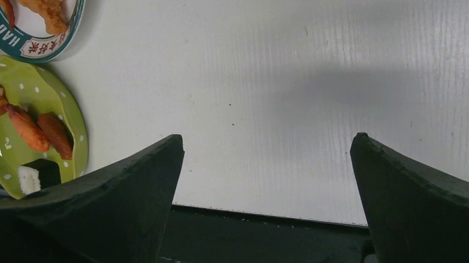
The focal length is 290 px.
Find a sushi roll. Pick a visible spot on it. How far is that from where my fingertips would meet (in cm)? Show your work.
Where the fingertips would meet: pixel (267, 139), depth ≈ 14.9 cm
Sushi roll: pixel (38, 172), depth ≈ 34.5 cm
Forward = object depth - fingertip depth = 34.5 - 14.9 = 19.6 cm
Right of the fingertips ≈ -27.7 cm
Down from the fingertips ≈ 6.4 cm
Total distance = sqrt(forward^2 + right^2 + down^2) = sqrt(19.6^2 + (-27.7)^2 + 6.4^2) = 34.5 cm
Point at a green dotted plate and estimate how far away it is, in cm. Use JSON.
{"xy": [37, 92], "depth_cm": 35.4}
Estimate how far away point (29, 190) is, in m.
0.355
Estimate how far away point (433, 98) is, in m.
0.211
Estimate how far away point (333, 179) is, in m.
0.250
